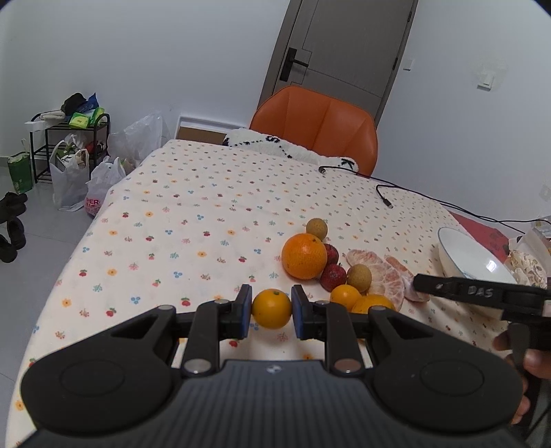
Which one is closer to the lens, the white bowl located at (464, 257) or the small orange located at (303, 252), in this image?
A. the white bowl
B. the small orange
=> B.
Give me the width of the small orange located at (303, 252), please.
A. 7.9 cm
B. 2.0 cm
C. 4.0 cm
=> C.
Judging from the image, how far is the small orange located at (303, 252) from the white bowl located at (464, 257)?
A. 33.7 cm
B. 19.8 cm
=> A.
